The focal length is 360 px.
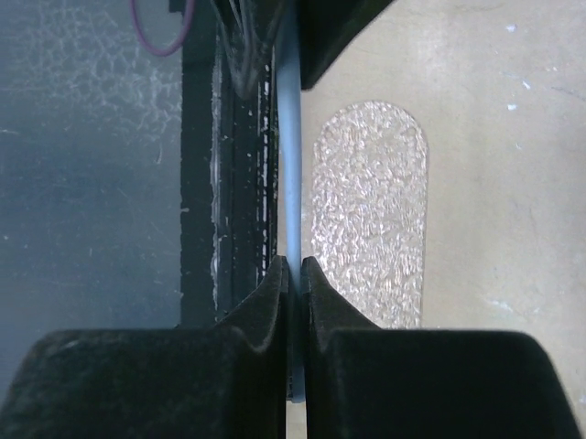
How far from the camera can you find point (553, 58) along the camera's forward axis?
31.8 centimetres

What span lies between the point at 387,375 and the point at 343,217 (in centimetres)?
35.8

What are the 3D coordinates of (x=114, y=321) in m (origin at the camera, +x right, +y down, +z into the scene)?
(-0.252, 0.133, 0.488)

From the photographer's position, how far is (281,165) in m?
0.404

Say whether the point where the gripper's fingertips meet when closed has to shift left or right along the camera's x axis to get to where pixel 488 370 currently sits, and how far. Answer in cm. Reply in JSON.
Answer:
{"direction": "right", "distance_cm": 1.8}

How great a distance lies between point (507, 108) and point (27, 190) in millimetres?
627

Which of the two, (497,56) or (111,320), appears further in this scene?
(111,320)

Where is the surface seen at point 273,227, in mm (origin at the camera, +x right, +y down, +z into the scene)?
(-29, 3, 412)

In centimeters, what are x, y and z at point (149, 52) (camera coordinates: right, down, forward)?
(-18.5, -21.3, 44.0)

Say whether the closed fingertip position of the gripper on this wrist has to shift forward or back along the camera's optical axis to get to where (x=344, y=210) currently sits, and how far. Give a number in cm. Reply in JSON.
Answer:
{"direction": "forward", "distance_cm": 23.6}

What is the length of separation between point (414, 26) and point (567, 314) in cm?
31.1

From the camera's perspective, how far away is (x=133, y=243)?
469 millimetres

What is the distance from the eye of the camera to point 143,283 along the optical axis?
468mm

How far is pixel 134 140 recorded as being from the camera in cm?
45.7

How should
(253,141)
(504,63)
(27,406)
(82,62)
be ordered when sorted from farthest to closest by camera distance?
(82,62) → (253,141) → (504,63) → (27,406)

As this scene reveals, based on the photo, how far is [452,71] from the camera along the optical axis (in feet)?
1.129

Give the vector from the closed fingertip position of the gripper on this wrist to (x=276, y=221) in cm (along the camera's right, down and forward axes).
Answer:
(-2.5, -1.9, 26.2)

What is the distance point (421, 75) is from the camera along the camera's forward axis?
13.89 inches

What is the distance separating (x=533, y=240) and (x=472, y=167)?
0.286 ft

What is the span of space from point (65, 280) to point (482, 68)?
0.584 m

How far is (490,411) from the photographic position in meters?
0.030

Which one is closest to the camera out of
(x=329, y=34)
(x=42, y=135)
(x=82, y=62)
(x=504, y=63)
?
(x=329, y=34)

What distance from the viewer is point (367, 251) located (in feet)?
1.252

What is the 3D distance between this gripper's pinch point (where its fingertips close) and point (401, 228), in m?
0.244

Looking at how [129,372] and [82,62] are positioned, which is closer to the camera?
[129,372]

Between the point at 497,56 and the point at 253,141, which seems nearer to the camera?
the point at 497,56
